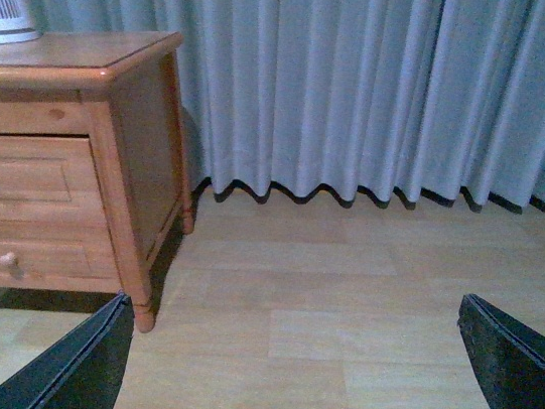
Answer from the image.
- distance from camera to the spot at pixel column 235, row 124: 1059 mm
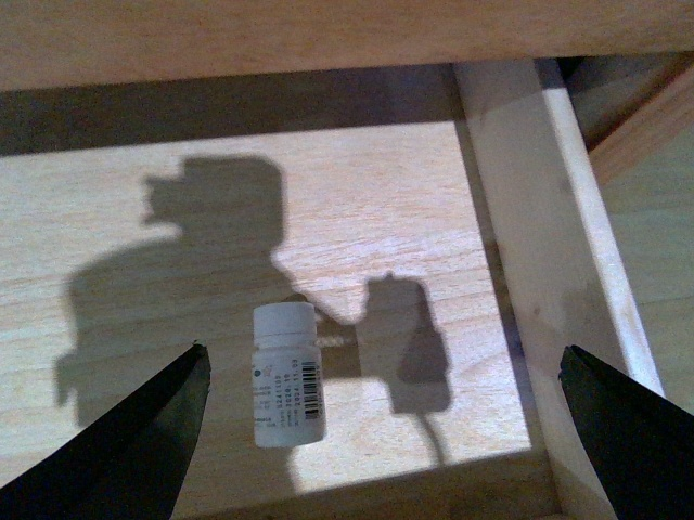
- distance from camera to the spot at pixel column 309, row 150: 230 mm
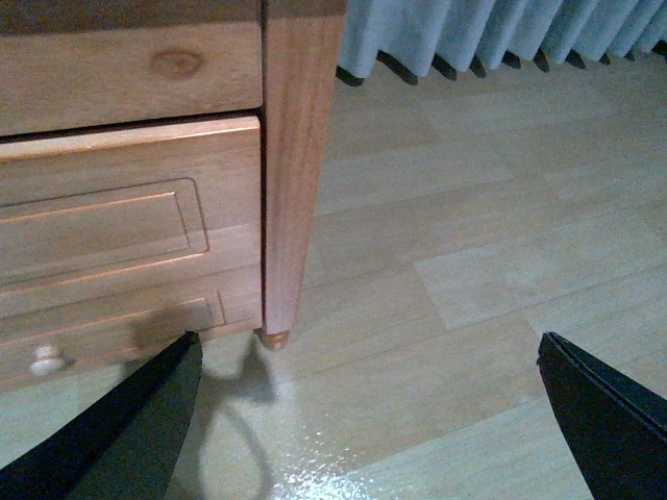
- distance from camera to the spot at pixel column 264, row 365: 555 mm
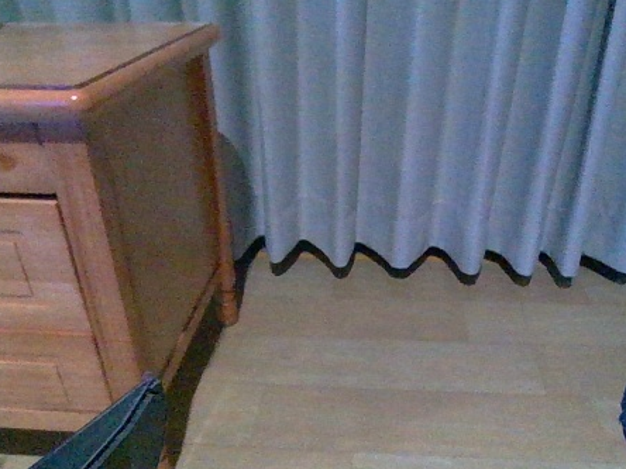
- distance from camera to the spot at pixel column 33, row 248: 522 mm
